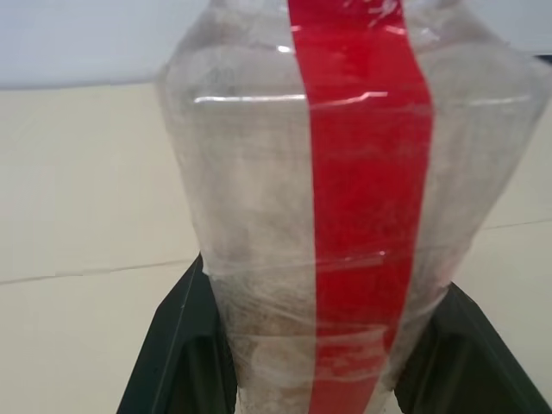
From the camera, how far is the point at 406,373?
6.7 cm

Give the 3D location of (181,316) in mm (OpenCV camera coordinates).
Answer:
(-17, 19, 62)

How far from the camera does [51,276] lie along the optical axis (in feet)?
0.690

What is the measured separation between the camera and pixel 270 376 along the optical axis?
0.065m

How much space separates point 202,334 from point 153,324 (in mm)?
10

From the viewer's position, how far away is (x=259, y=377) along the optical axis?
66 millimetres

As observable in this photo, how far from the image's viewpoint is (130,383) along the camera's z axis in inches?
2.18

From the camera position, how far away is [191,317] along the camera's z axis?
0.202 feet

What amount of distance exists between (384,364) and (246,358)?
26 mm

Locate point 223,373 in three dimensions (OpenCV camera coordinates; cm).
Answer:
(-1.0, 3.0, 6.3)

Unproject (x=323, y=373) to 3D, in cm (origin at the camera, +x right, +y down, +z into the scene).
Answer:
(0.9, 2.9, 6.1)

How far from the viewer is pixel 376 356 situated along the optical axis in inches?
2.42

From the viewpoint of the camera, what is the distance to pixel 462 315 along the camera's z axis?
0.066m

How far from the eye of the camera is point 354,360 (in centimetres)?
6.0
